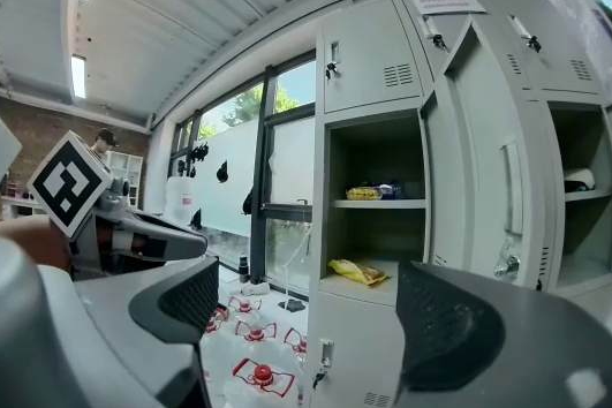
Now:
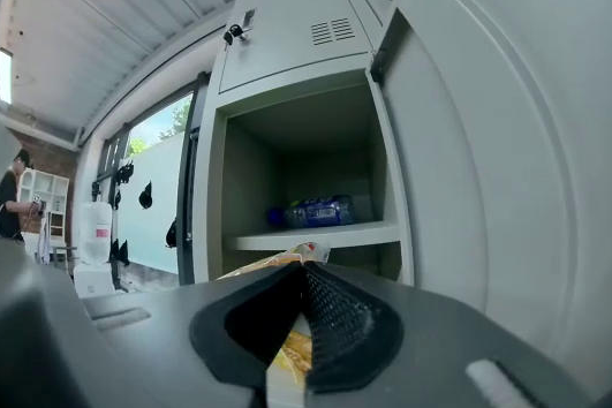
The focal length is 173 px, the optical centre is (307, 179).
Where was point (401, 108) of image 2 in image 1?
[433, 138]
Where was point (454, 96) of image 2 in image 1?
[446, 147]
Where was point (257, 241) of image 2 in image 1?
[347, 203]
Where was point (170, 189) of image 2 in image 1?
[245, 167]
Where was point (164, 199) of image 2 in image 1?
[239, 176]
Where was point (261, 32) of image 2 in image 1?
[348, 67]
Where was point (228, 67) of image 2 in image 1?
[328, 94]
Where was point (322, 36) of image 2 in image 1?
[391, 79]
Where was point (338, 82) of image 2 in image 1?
[400, 114]
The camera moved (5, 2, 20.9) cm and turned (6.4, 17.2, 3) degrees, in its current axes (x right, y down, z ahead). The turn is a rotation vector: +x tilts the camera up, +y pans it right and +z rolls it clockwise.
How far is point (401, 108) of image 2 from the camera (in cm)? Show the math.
In image 1: (433, 138)
Lens distortion: too large to triangulate
Estimated depth ≈ 16.6 cm
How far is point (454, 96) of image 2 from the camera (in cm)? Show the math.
In image 1: (446, 147)
Lens distortion: too large to triangulate
Estimated depth ≈ 8.2 cm
